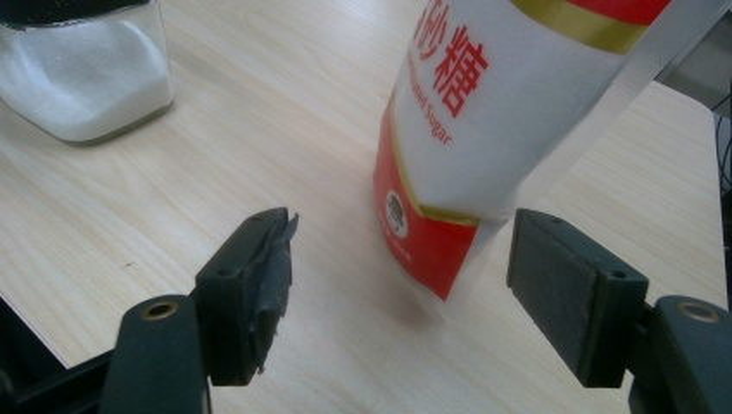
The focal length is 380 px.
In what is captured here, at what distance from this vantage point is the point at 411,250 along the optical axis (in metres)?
0.166

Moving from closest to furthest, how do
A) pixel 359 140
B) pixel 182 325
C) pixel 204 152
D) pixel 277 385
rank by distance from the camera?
1. pixel 182 325
2. pixel 277 385
3. pixel 204 152
4. pixel 359 140

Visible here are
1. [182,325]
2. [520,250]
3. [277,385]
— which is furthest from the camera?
[277,385]

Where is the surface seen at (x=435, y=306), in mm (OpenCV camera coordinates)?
(36, 50, 189)

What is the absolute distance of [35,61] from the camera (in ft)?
0.554

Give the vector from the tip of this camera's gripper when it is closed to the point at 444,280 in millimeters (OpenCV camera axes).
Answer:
(26, 25, 51)

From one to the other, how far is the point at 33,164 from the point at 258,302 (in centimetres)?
19.3

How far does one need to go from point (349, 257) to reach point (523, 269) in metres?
0.115

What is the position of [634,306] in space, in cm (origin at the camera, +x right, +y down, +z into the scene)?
(4.8, 1.8, 6.6)

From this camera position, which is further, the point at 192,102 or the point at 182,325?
the point at 192,102

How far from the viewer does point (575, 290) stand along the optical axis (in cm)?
7.2

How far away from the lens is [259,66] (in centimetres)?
29.4

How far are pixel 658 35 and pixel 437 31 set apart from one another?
6.5 centimetres

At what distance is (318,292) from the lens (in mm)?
179

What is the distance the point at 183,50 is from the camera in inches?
11.27

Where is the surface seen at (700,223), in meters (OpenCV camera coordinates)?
(0.262, 0.013, 0.291)

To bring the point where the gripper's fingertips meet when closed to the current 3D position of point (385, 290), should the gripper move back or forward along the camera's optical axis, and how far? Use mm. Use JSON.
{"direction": "forward", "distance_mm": 76}

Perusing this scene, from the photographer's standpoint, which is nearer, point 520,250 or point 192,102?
point 520,250

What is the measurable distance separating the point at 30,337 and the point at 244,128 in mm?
149

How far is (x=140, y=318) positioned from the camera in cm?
6.5

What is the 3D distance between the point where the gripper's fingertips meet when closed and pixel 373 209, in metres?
0.108

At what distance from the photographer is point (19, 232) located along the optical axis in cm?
16.6

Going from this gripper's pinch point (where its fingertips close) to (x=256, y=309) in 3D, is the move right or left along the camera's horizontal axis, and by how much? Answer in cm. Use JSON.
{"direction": "left", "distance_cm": 3.0}

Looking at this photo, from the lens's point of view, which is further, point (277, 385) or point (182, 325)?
point (277, 385)

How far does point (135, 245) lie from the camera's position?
174mm

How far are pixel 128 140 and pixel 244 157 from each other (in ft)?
0.212

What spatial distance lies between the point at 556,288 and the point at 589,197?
0.239m
